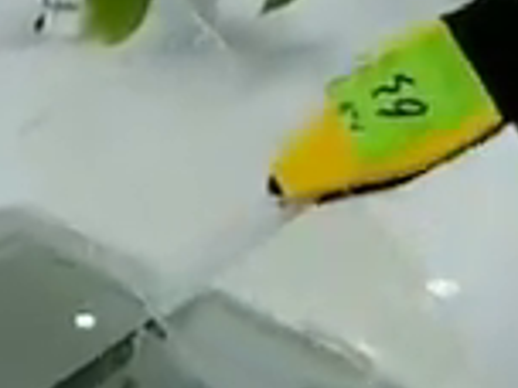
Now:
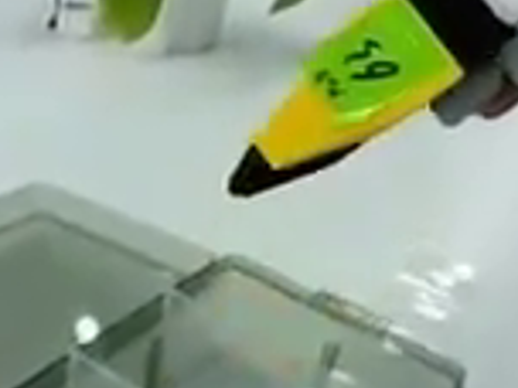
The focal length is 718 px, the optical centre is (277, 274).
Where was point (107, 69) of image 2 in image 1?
[91, 76]
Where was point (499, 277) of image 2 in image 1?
[489, 312]
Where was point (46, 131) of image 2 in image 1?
[28, 142]
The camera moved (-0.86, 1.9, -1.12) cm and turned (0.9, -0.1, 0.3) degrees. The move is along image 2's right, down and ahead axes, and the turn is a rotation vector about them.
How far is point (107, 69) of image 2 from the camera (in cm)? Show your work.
Match in image 1: (91, 76)
Lens distortion: too large to triangulate
Depth ≈ 62.7 cm
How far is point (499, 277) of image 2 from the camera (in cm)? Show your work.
Match in image 1: (489, 312)
Lens distortion: too large to triangulate
Depth ≈ 45.3 cm
